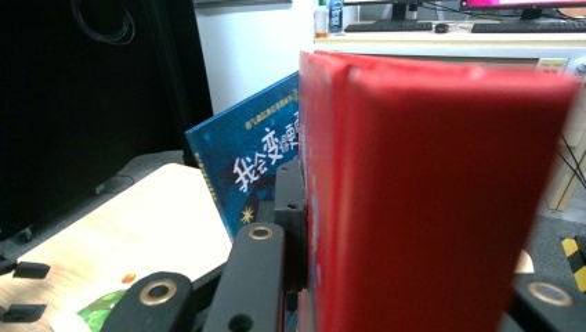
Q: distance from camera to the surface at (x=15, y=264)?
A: 45.4 centimeters
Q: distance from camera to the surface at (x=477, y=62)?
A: 122.7 centimeters
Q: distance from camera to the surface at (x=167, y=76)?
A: 159.0 centimeters
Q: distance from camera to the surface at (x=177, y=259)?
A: 51.0 centimeters
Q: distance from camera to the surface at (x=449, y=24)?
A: 150.7 centimeters
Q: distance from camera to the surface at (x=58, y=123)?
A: 137.8 centimeters
